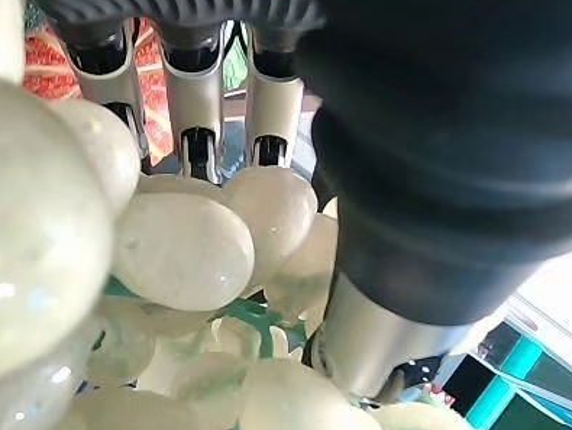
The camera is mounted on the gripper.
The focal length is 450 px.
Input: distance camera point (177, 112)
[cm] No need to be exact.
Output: From the look of it, point (177, 112) is 16 cm from the camera.
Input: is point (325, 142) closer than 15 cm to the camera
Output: yes
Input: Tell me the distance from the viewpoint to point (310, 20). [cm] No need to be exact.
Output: Looking through the camera, point (310, 20) is about 7 cm away.
